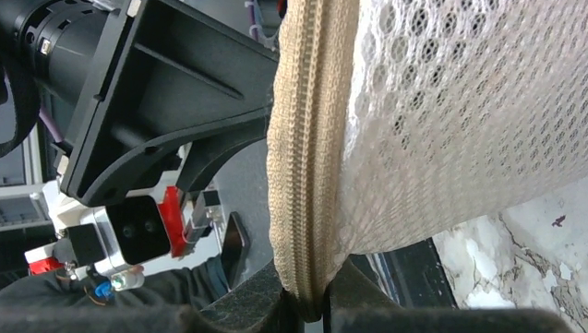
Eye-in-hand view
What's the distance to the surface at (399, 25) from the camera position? Looks like 75mm.
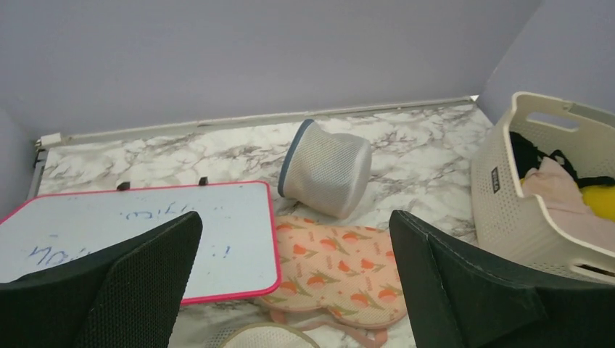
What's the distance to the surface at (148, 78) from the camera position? Looks like 635mm.
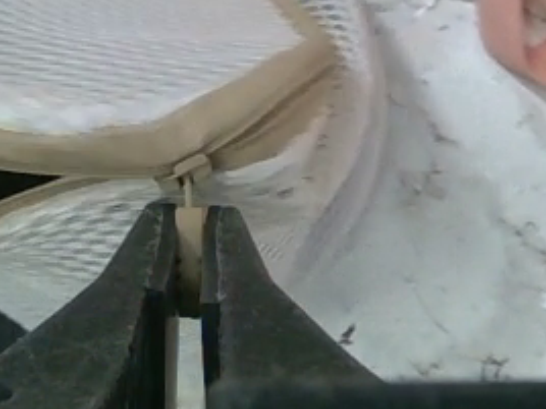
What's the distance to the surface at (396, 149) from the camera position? Looks like 289mm.
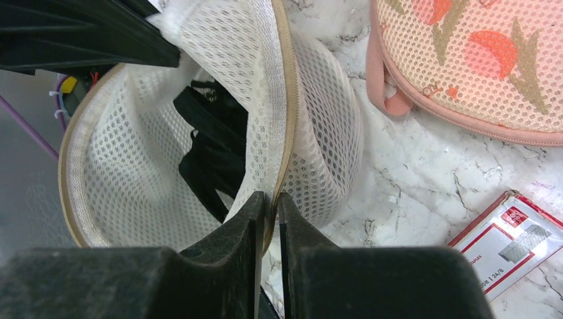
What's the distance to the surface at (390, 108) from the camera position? Looks like 211mm.
